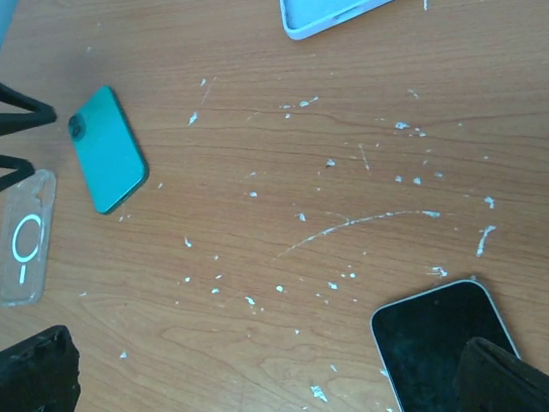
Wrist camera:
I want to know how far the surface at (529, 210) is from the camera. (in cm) 23.7 cm or so.
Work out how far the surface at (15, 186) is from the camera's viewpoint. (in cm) Around 47.7 cm.
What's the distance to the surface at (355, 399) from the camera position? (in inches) It's roughly 9.8 in from the lens.
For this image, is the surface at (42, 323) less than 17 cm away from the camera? No.
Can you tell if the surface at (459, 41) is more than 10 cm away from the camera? Yes.
